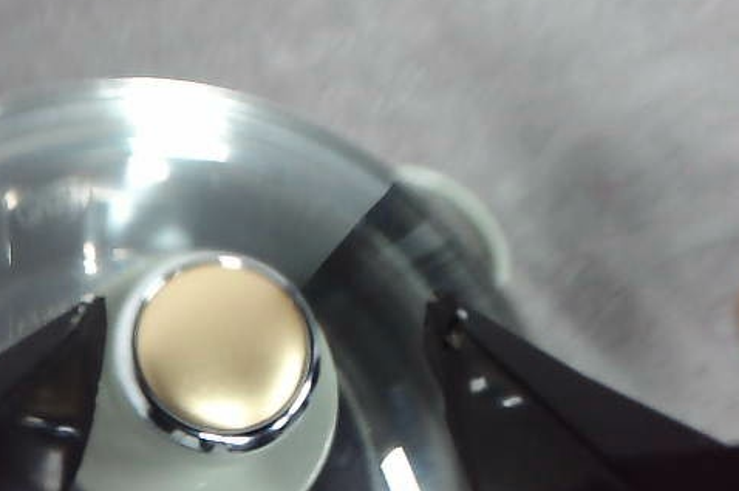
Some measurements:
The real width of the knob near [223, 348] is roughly 40 millimetres.
